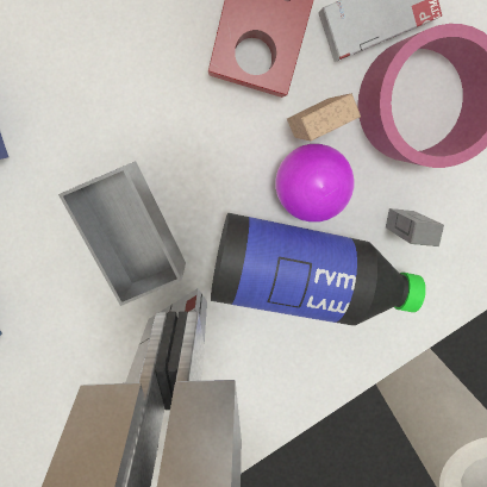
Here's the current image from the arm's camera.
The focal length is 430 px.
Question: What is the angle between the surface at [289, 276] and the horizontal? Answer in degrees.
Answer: 9

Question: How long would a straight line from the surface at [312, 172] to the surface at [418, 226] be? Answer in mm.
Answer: 88

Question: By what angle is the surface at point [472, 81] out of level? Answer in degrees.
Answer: 90

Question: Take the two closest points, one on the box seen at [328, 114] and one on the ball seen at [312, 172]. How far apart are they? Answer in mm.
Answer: 5

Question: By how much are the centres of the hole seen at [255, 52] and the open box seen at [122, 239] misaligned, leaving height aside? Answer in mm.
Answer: 155

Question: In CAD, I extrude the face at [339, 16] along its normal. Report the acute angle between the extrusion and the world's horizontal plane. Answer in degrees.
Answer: 90

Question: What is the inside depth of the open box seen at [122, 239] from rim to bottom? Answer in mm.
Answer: 38

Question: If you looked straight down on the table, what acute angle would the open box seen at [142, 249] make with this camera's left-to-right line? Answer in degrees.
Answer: 67

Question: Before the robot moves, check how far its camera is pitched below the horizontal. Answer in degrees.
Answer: 74

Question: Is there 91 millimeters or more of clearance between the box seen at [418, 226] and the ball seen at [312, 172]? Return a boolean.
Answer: false

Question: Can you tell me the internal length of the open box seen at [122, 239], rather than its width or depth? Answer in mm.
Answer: 84

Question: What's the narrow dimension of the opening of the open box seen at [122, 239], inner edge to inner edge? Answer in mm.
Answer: 44

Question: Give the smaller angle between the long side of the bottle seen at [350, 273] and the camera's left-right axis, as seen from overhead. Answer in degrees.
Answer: 12

